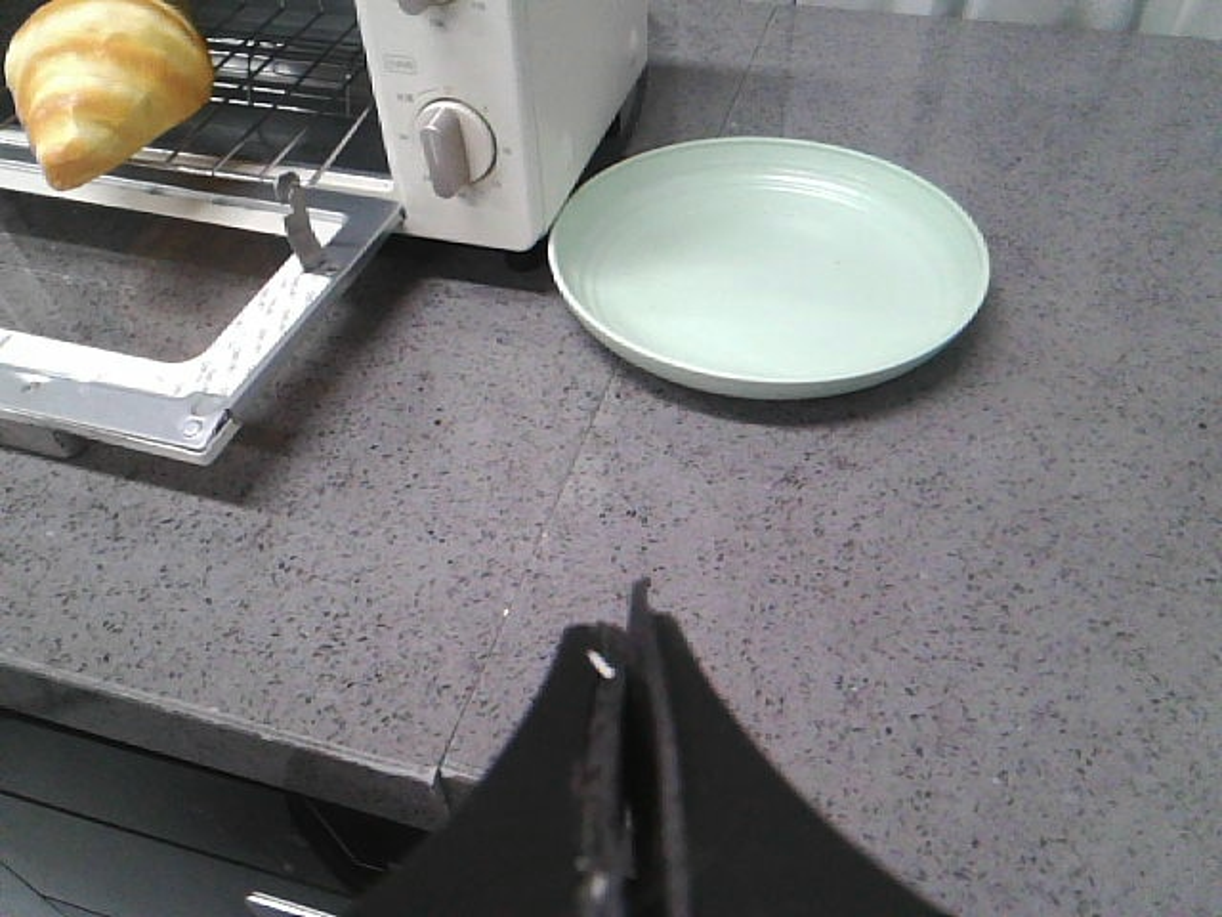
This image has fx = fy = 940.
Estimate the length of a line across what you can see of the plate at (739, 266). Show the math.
Physical size ≈ 19.0 cm
Edges: (552, 268), (988, 268)
Size in the image = 988 - 552 = 436 px
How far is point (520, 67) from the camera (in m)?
0.370
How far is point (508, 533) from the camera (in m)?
0.344
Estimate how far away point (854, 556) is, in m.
0.333
